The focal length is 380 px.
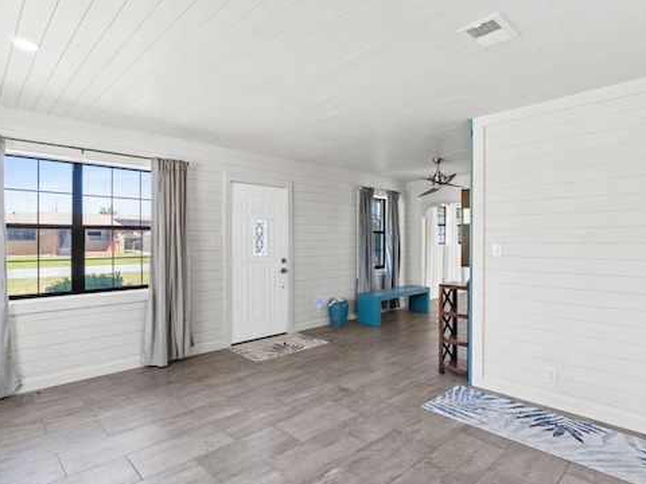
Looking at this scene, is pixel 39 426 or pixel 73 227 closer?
pixel 39 426

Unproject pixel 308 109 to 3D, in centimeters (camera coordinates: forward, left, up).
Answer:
(340, 14, 119)

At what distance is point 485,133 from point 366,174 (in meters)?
3.18

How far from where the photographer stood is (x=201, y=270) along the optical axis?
14.7ft

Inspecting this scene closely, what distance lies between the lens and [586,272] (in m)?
3.16

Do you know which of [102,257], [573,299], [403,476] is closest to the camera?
[403,476]

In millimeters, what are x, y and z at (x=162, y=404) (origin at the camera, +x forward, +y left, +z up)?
(3129, 1373, -1378)

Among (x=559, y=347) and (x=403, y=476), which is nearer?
(x=403, y=476)

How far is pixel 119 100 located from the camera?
121 inches

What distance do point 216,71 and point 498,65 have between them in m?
1.90

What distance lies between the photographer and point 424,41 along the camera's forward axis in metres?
2.24

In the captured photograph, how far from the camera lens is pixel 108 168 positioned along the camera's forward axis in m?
3.90

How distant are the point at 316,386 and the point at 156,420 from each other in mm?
1435

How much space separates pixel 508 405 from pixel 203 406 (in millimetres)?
2541

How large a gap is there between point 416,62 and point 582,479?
107 inches

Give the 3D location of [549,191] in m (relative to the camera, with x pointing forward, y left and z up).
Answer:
(3.32, -1.87, 0.42)

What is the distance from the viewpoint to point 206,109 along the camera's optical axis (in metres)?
3.35

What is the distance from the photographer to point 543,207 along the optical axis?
3.35 m

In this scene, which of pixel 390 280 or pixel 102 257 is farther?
pixel 390 280

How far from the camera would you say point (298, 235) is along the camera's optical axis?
562cm

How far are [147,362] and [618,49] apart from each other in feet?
15.3

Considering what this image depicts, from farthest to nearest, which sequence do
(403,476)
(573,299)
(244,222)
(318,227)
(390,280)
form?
(390,280) > (318,227) > (244,222) > (573,299) > (403,476)

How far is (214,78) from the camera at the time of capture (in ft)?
8.92
